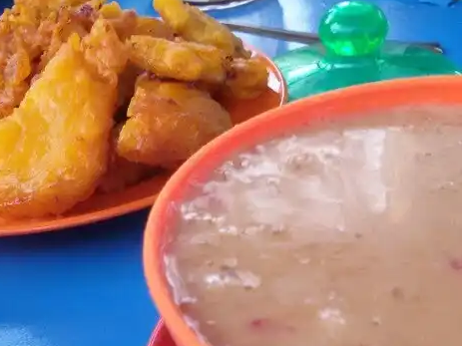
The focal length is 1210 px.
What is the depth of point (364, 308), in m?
0.493
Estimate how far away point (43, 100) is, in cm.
64.7
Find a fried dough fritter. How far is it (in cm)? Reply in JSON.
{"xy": [52, 140], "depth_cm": 64.2}
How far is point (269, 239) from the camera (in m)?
0.522
